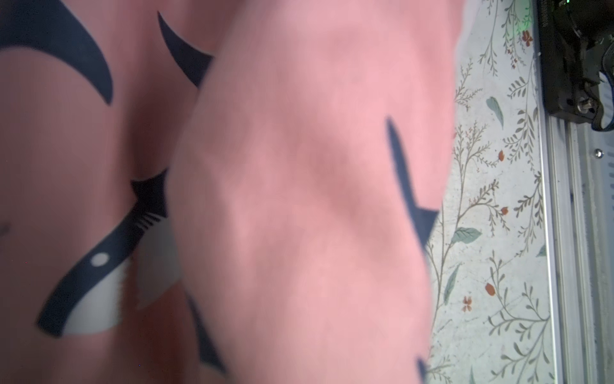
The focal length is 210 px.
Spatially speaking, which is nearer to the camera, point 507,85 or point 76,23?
point 76,23

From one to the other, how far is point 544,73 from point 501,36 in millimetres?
59

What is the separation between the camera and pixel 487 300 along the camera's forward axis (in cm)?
16.4

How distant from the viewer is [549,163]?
203mm

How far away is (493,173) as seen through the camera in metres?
0.179

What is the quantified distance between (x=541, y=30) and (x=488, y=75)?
0.313 feet

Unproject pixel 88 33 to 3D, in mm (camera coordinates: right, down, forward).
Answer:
(-82, -55, 80)

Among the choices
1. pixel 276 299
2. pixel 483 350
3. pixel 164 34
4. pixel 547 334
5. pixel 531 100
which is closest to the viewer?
pixel 276 299

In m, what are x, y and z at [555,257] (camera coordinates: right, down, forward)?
(0.223, 0.056, 0.192)

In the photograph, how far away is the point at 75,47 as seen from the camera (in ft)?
0.255

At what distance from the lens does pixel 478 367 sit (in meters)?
0.156

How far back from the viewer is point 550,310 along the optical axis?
7.22 inches

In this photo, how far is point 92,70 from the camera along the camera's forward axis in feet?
0.263

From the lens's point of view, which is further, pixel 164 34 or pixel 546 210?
pixel 546 210

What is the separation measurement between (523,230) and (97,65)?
294mm

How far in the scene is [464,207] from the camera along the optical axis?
0.167 metres
